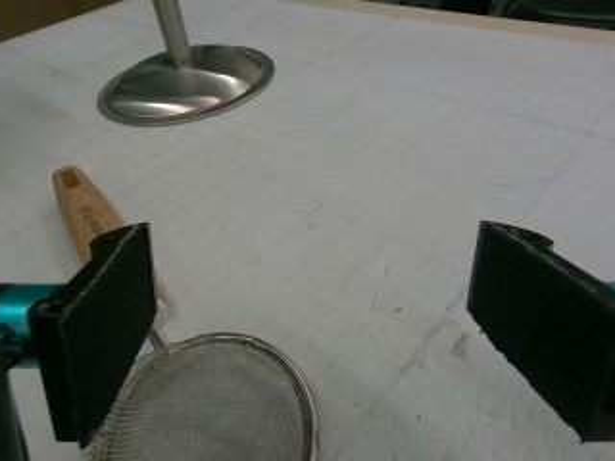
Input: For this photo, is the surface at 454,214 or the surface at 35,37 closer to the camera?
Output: The surface at 454,214 is nearer.
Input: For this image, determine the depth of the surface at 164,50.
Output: The surface at 164,50 sits about 37.3 centimeters away.
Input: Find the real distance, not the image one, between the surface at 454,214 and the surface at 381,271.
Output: That's roughly 5.1 centimeters.
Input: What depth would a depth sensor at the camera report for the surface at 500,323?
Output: I'd estimate 9.4 centimeters.
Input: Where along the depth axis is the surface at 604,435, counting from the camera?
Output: The surface at 604,435 sits about 7.2 centimeters away.
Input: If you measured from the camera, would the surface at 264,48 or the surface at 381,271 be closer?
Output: The surface at 381,271 sits closer.
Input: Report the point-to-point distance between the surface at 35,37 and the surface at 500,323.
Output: roughly 60.7 centimeters
